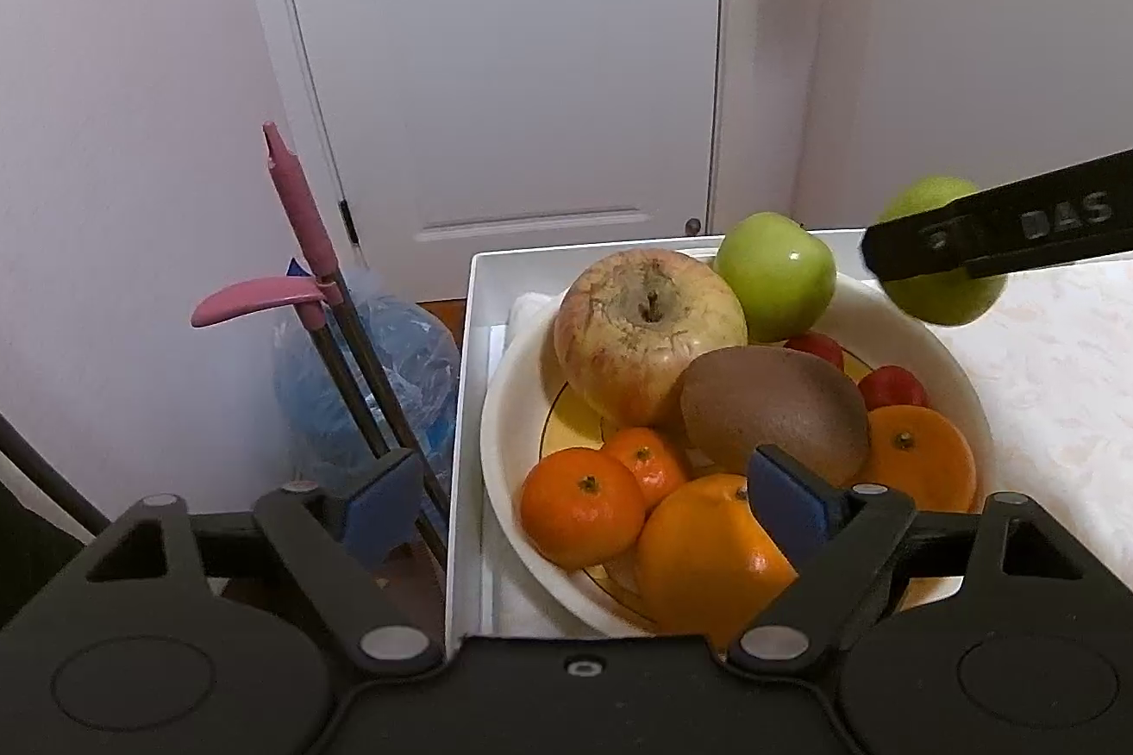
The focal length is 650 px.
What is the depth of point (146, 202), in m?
0.653
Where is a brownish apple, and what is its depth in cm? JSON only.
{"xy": [644, 311], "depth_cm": 22.5}
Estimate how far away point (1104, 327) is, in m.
0.296
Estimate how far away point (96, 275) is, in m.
0.550
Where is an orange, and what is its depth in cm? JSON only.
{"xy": [922, 455], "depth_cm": 18.9}
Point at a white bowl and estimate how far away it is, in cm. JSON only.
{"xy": [860, 319], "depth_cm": 27.8}
